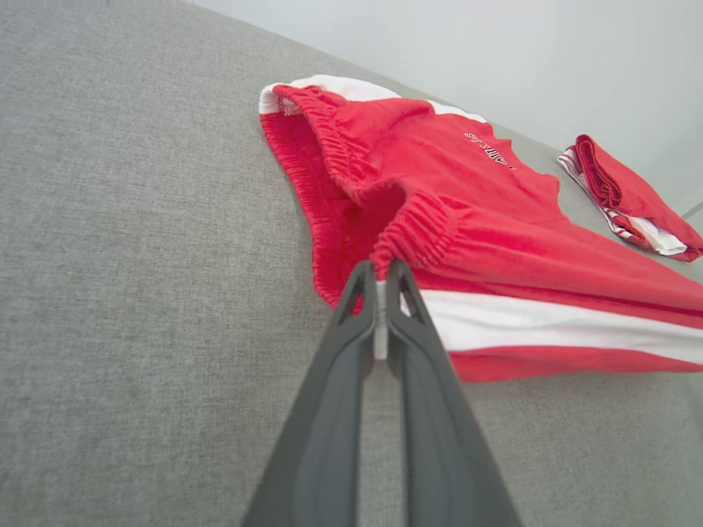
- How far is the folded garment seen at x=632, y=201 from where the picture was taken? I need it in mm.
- Roughly 357 millimetres
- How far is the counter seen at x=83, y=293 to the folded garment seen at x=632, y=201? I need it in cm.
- Roughly 46.2 centimetres
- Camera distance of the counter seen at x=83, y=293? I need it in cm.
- Roughly 12.4 centimetres
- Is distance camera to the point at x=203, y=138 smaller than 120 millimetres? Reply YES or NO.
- NO
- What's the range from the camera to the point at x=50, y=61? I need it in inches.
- Roughly 6.9 inches
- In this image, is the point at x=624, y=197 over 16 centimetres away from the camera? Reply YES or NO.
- YES
